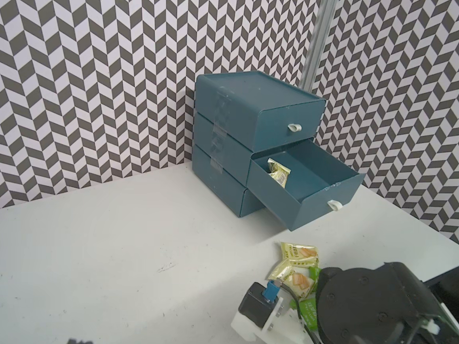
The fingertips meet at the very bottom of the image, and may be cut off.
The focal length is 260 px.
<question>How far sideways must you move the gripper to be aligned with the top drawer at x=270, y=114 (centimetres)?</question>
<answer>12.1 cm to the right</answer>
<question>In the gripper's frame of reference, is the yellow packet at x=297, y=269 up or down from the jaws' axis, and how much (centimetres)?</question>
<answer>24.7 cm down</answer>
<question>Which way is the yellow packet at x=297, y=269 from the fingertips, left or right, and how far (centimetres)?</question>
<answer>17.0 cm to the right</answer>
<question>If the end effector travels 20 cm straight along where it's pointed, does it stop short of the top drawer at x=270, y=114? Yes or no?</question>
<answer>yes</answer>
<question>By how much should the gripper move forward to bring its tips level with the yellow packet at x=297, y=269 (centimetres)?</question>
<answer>roughly 31.0 cm</answer>
